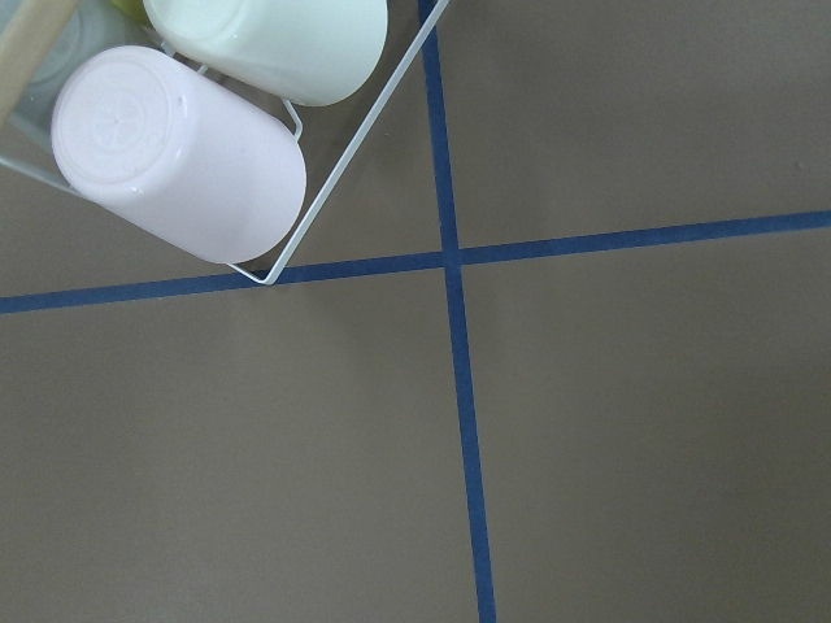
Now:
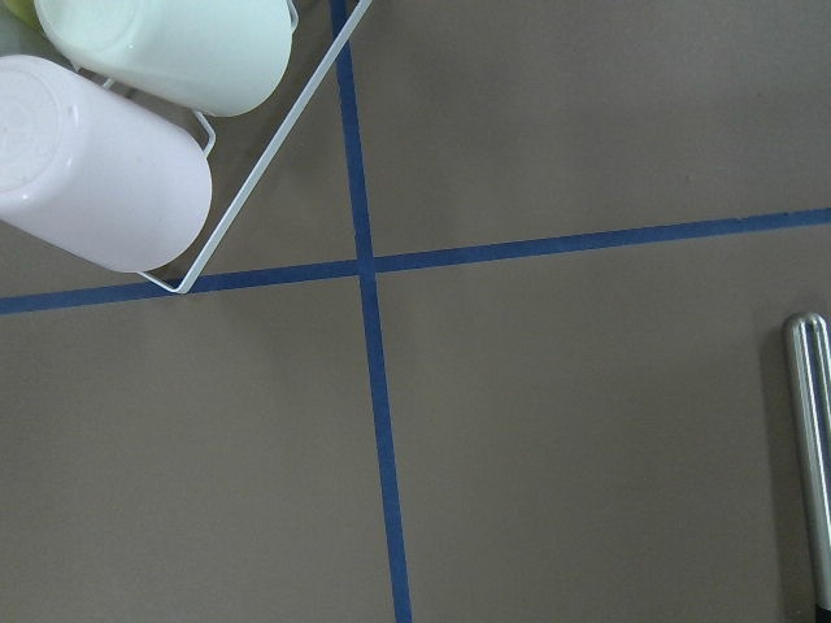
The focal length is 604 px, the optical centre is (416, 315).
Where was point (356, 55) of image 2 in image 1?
[443, 42]
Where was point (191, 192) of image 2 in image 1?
[287, 183]
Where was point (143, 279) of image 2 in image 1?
[231, 270]
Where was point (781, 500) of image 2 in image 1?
out of view
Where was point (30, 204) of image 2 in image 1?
[140, 195]
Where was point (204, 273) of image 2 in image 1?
[290, 264]
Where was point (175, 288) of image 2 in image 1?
[262, 279]
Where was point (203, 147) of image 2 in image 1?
[294, 137]
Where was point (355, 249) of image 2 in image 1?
[440, 241]
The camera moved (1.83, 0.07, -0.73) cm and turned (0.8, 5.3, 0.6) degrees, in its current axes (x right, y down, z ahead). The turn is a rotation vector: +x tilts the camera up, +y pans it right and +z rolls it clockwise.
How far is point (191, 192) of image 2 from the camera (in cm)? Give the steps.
In image 1: (287, 183)
Lens distortion: small
Without the rotation = (287, 183) rotated by (-0.8, -5.3, -0.6) degrees = (226, 190)
Parallax in x = 226 - 191 = 35 px
Pixels from centre = 226 - 416 = -190 px
Depth = (focal length · move right - pixels from centre · move ahead) / parallax = (604 · 1.83 - (-190) · (-0.73)) / 35 = (1105.32 - 138.7) / 35 = 966.62 / 35 = 27.6 cm
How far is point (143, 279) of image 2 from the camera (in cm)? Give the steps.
In image 1: (231, 270)
Lens distortion: small
Without the rotation = (231, 270) rotated by (-0.8, -5.3, -0.6) degrees = (168, 279)
Parallax in x = 168 - 143 = 25 px
Pixels from centre = 168 - 416 = -248 px
Depth = (focal length · move right - pixels from centre · move ahead) / parallax = (604 · 1.83 - (-248) · (-0.73)) / 25 = (1105.32 - 181.04) / 25 = 924.28 / 25 = 37.0 cm
